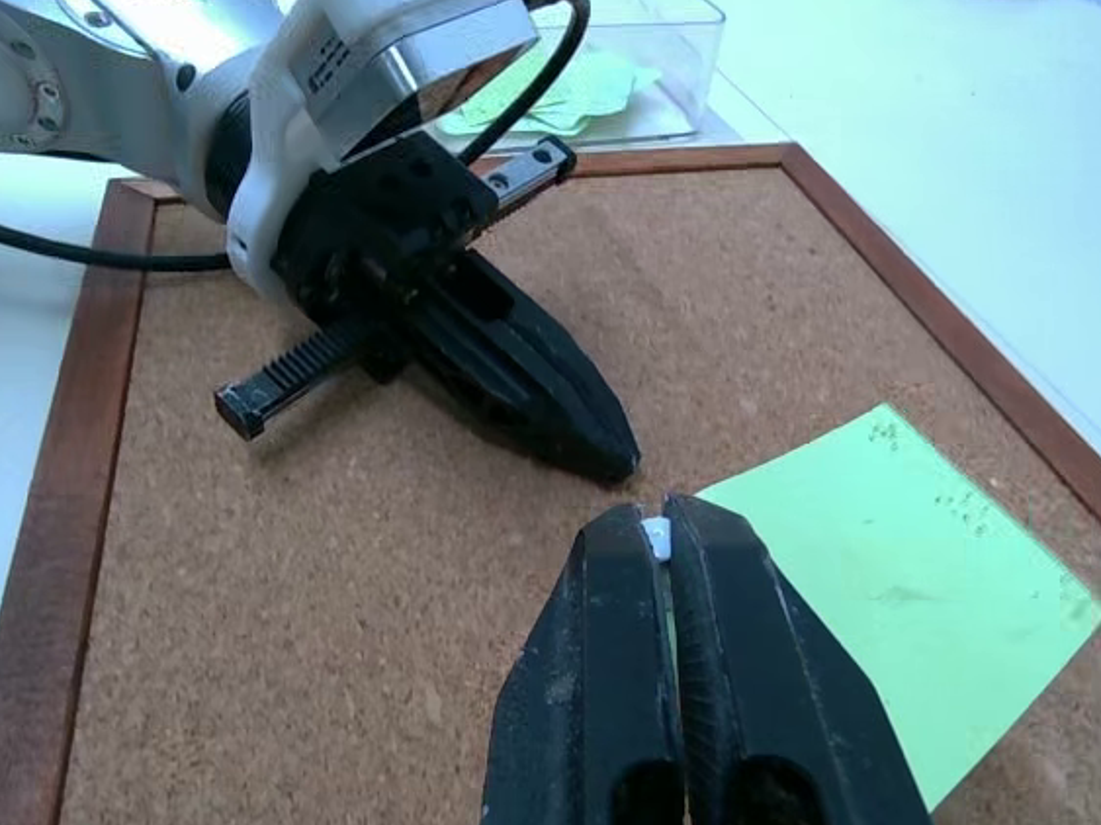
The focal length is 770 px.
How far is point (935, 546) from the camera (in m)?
0.19
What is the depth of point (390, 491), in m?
0.20
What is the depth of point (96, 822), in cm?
13.8
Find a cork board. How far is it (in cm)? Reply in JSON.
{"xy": [306, 614], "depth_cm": 17.0}
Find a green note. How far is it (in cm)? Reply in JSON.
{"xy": [963, 618], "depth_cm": 17.4}
